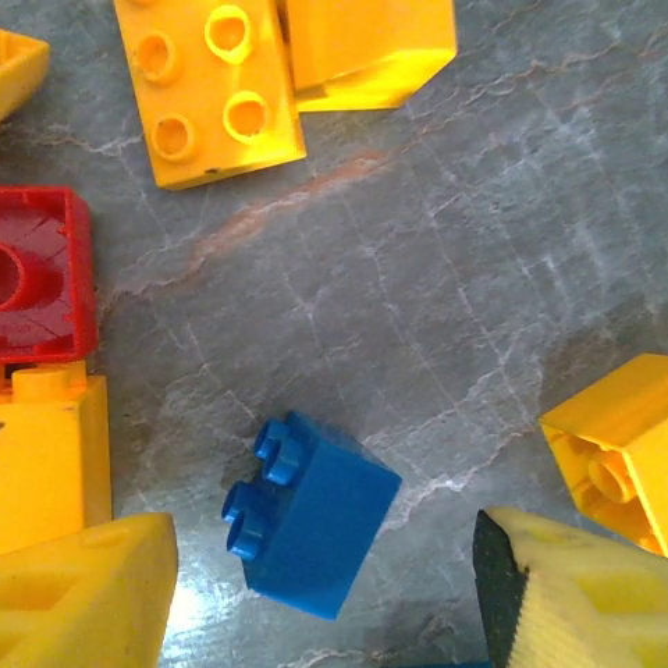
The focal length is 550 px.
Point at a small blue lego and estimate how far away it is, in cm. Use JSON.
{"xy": [308, 518], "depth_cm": 10.4}
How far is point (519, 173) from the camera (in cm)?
14.3
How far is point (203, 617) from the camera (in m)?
0.13
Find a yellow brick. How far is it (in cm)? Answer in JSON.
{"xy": [660, 446], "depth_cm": 12.1}
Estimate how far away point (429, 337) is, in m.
0.14
